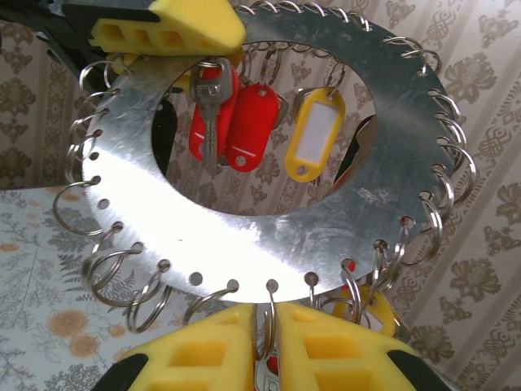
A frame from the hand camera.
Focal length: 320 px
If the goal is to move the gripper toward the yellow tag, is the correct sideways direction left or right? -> right
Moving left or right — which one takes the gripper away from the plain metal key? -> right
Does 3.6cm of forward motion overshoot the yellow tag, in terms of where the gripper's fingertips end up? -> no
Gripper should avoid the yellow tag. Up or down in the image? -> down
